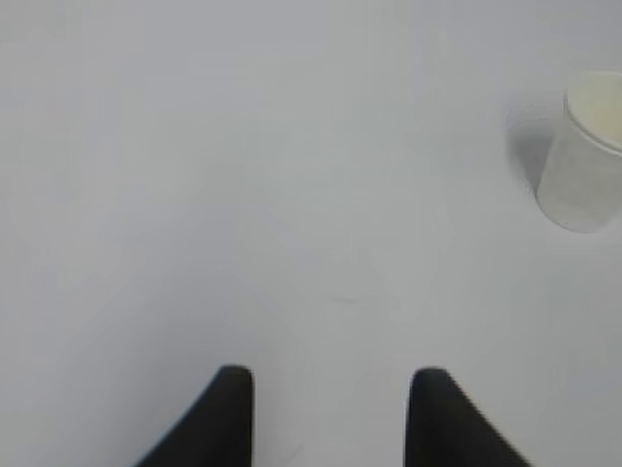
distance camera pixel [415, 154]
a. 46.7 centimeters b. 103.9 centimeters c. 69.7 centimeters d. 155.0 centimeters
a
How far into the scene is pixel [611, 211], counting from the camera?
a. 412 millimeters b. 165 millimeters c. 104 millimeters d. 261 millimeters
a
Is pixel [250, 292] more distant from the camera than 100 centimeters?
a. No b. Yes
a
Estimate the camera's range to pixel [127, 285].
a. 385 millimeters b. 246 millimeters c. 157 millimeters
a
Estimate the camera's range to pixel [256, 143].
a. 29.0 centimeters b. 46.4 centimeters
b
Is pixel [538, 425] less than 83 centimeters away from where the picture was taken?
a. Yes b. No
a
